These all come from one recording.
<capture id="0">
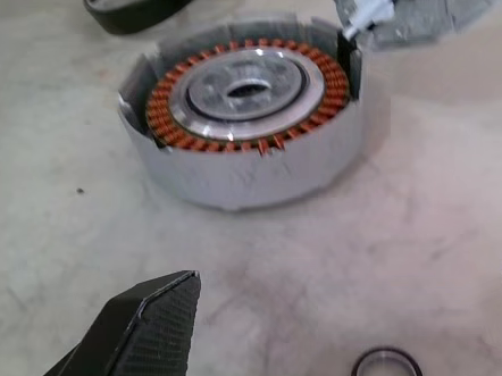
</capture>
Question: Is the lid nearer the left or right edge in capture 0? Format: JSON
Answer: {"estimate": "right"}

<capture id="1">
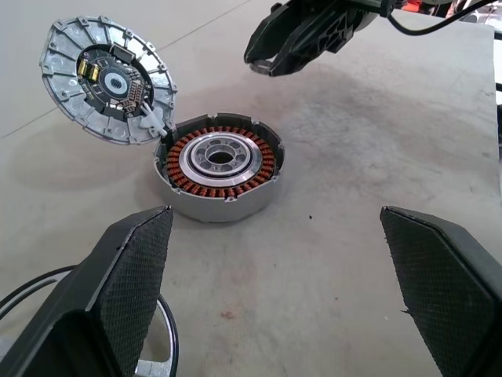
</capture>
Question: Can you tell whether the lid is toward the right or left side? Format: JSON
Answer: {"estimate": "left"}

